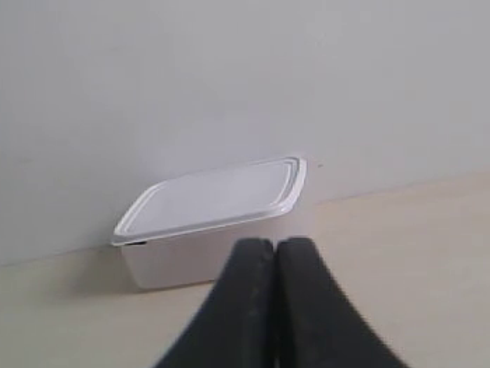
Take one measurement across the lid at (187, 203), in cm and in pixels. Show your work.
Physical span ≈ 18.8 cm
Edge pixels: (125, 215), (303, 182)
Apparent span = √((303 − 125)² + (215 − 182)²) = 181 px
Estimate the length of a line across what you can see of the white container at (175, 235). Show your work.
Physical span ≈ 18.8 cm
Edge pixels: (112, 243), (306, 208)
Apparent span = √((306 − 112)² + (243 − 208)²) = 197 px
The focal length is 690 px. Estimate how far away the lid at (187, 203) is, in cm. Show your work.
Distance = focal length × physical span / apparent span = 690 × 18.8 / 181 = 71.7 cm
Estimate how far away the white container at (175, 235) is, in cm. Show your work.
Distance = focal length × physical span / apparent span = 690 × 18.8 / 197 = 65.8 cm
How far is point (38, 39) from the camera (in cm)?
72.5
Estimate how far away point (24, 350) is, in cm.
62.9
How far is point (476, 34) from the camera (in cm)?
65.6
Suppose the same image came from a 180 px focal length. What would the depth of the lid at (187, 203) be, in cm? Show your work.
Distance = focal length × physical span / apparent span = 180 × 18.8 / 181 = 18.7 cm
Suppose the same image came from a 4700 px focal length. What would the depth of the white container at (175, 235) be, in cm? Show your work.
Distance = focal length × physical span / apparent span = 4700 × 18.8 / 197 = 448.5 cm
